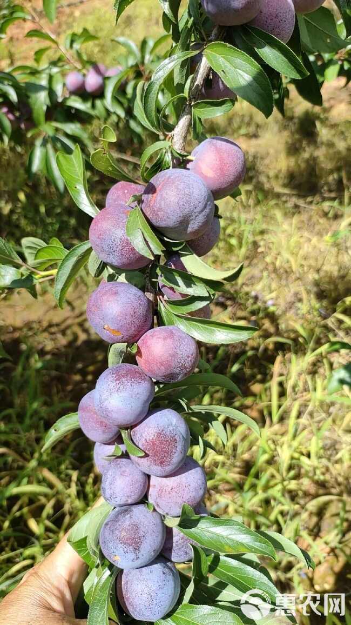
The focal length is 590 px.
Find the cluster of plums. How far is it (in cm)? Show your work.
Location: (138, 380)
Opposite edges: (134, 617), (168, 171)
Size in pixels = √((168 - 134)² + (617 - 171)²) = 447 px
True size ≈ 28.3 cm
Distance = focal length × true size / size in pixels = 590 × 28.3 / 447 = 37.4 cm
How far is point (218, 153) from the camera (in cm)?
37.6
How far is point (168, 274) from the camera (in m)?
0.37
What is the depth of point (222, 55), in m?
0.36
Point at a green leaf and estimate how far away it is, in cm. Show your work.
Location: (225, 536)
Opposite edges: (179, 524), (274, 550)
Size in pixels = √((274 - 179)² + (550 - 524)²) = 98 px
True size ≈ 6.3 cm
Distance = focal length × true size / size in pixels = 590 × 6.3 / 98 = 37.9 cm
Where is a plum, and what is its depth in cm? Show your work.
Location: (178, 204)
Opposite edges: (152, 178), (204, 230)
Size in pixels = √((204 - 152)² + (230 - 178)²) = 74 px
True size ≈ 4.4 cm
Distance = focal length × true size / size in pixels = 590 × 4.4 / 74 = 35.1 cm
